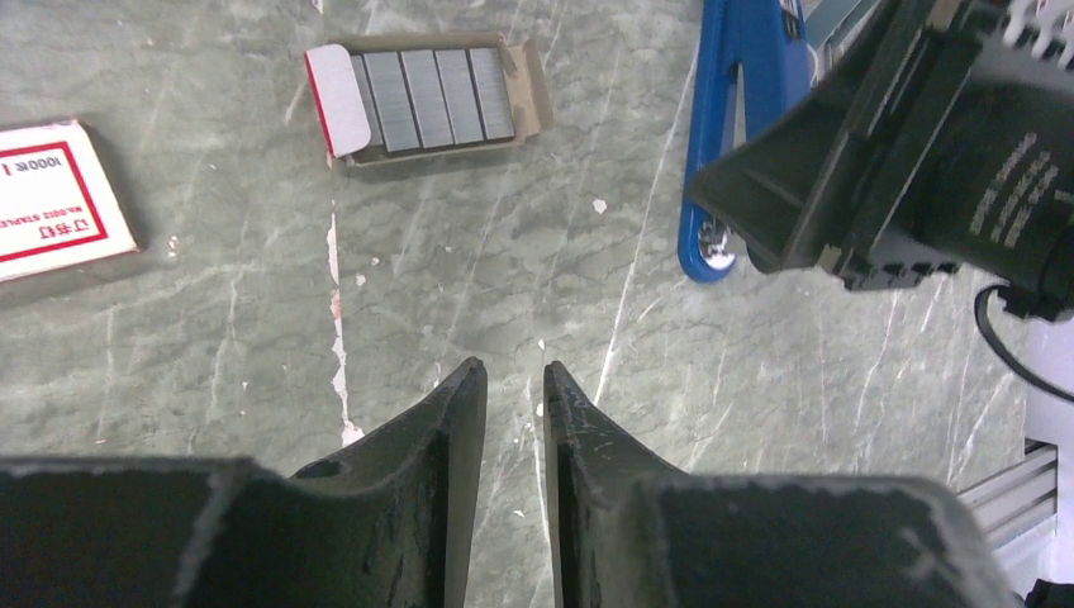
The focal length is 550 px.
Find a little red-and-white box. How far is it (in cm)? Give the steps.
Pixel: (65, 228)
Edge pixels: (37, 127), (69, 265)
Apparent size = √((69 − 37)² + (265 − 127)²) = 142 px
Physical size ≈ 3.6 cm
Distance = focal length × physical size ÷ apparent size = 550 × 3.6 ÷ 142 = 13.9 cm
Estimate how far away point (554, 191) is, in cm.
23.8
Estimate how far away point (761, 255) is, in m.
0.22
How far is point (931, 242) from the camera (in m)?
0.18
